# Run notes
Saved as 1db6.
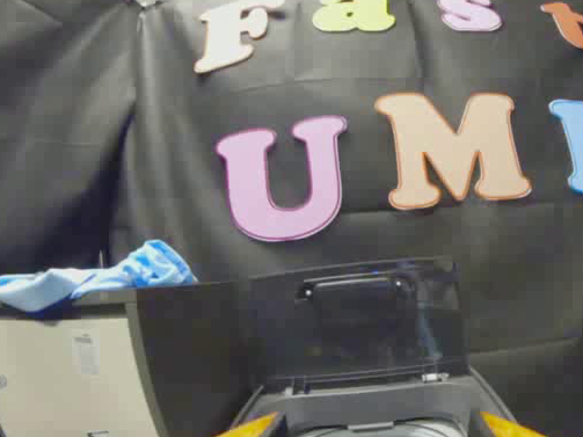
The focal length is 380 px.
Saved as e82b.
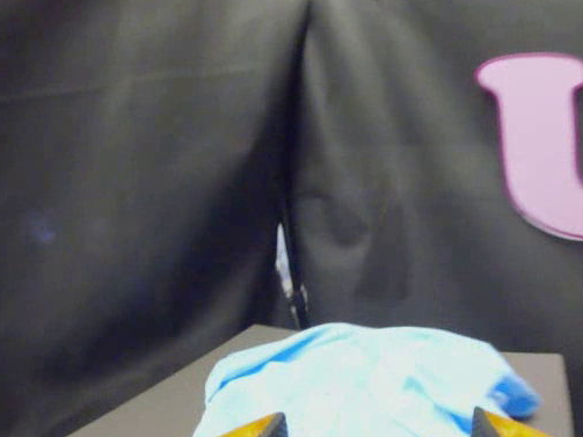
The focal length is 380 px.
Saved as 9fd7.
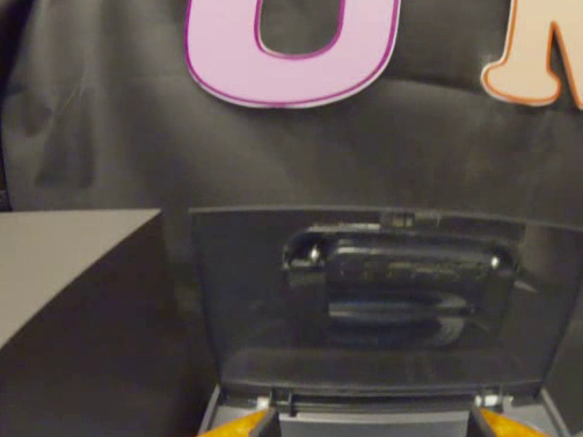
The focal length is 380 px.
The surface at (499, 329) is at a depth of 0.306 m.
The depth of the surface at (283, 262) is 0.317 m.
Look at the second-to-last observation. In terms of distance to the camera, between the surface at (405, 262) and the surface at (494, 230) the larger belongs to the surface at (405, 262).
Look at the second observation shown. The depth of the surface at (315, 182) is 0.600 m.
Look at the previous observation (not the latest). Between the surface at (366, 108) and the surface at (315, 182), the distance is 0.155 m.
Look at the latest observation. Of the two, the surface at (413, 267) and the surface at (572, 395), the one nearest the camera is the surface at (413, 267).
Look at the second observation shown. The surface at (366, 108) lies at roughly 0.553 m from the camera.
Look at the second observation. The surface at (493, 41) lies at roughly 0.430 m from the camera.
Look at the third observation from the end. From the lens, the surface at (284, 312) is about 0.614 m away.
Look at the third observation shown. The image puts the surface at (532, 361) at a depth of 0.311 m.
